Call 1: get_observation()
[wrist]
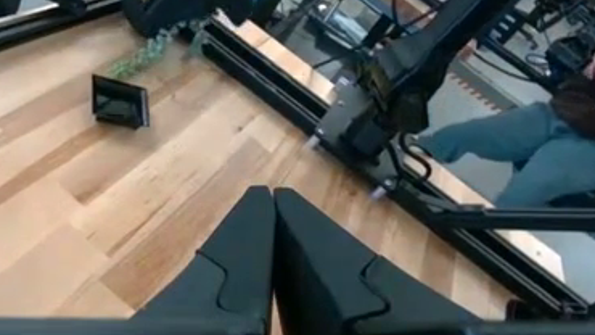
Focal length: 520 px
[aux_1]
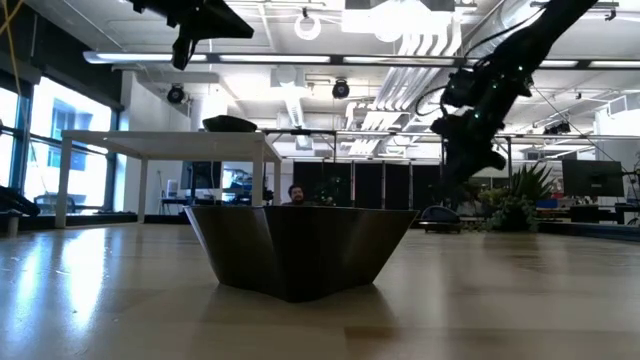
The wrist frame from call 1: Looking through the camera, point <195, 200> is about 51 centimeters away.
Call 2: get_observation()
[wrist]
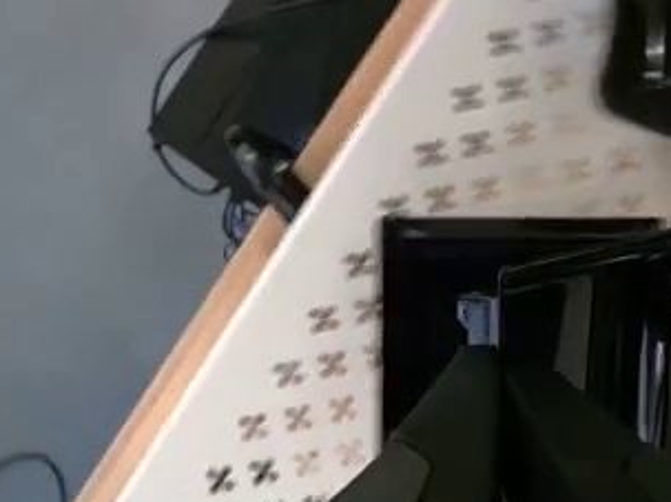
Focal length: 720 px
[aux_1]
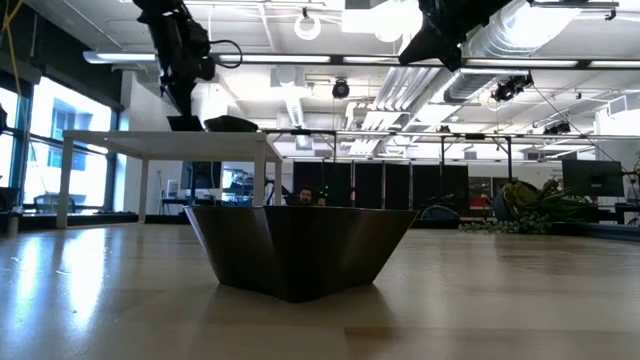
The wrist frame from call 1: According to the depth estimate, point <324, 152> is 70 centimeters from the camera.
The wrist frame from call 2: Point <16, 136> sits 129 centimeters from the camera.
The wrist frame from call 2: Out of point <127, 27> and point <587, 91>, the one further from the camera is point <127, 27>.
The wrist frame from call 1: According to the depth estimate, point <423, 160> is 75 centimeters from the camera.
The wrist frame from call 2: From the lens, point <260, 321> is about 18 centimeters away.
